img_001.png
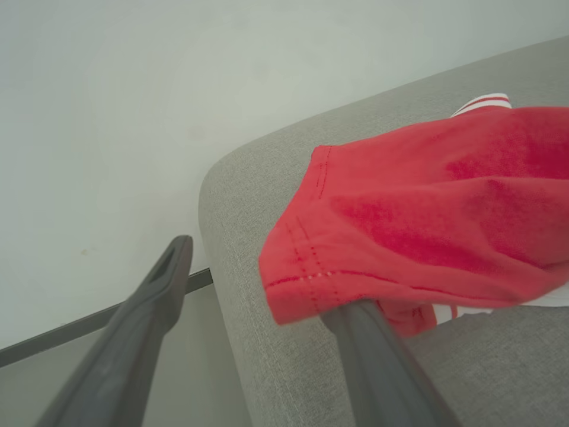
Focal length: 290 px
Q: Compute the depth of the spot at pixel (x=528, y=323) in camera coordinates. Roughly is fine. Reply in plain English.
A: By my estimate, the spot at pixel (x=528, y=323) is 0.15 meters from the camera.
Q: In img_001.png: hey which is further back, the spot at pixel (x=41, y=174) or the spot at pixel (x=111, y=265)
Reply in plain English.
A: Between the spot at pixel (x=111, y=265) and the spot at pixel (x=41, y=174), the one that lies farther from the camera is the spot at pixel (x=111, y=265).
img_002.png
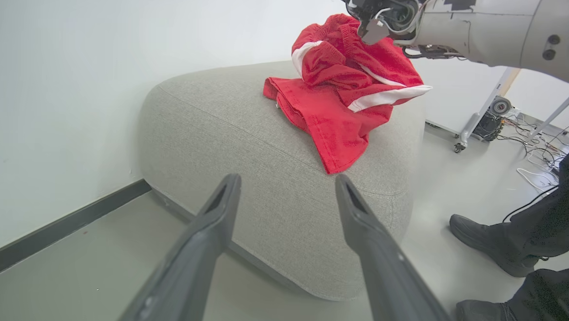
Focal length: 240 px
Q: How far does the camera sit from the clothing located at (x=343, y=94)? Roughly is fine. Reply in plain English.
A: The distance from the camera to the clothing located at (x=343, y=94) comes out to 0.41 meters.
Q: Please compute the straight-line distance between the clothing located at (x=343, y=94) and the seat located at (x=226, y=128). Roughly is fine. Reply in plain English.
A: The 3D distance between the clothing located at (x=343, y=94) and the seat located at (x=226, y=128) comes to 0.21 meters.
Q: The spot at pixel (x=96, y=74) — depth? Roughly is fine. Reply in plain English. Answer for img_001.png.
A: The spot at pixel (x=96, y=74) is at a depth of 0.40 meters.
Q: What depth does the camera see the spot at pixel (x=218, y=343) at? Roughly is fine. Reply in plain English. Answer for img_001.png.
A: The spot at pixel (x=218, y=343) has a depth from the camera of 0.56 meters.
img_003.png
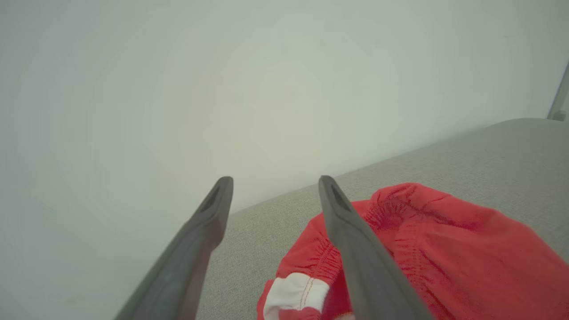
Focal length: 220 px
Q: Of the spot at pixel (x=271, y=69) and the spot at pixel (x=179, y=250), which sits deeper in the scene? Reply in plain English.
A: Between the spot at pixel (x=271, y=69) and the spot at pixel (x=179, y=250), the object deeper in the scene is the spot at pixel (x=271, y=69).
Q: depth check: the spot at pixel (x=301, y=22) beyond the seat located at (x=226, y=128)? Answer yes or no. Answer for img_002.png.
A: Yes.
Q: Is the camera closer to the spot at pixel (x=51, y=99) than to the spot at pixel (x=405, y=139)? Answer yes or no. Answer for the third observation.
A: Yes.
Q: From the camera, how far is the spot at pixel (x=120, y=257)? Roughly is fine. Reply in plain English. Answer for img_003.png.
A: Measured from the camera, the spot at pixel (x=120, y=257) is 0.46 meters away.
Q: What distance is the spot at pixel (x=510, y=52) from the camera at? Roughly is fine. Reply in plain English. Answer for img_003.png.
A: Measured from the camera, the spot at pixel (x=510, y=52) is 0.49 meters away.
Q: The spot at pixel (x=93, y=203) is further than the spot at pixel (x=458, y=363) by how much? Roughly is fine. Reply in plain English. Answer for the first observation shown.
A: The additional distance from the camera to the spot at pixel (x=93, y=203), beyond the spot at pixel (x=458, y=363), is 0.35 meters.
